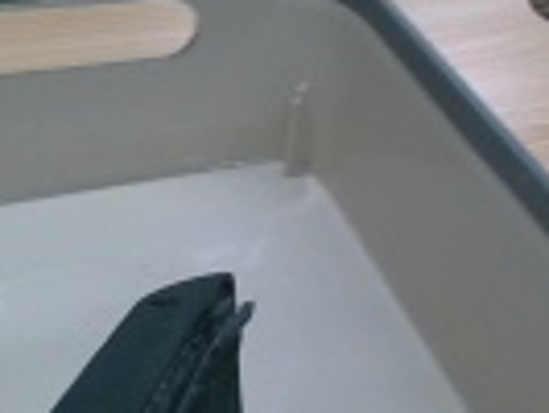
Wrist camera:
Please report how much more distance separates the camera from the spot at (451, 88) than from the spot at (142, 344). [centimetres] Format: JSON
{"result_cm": 18.5}
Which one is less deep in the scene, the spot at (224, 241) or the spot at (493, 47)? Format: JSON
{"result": "spot at (224, 241)"}
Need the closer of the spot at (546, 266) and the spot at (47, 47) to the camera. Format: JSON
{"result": "spot at (546, 266)"}
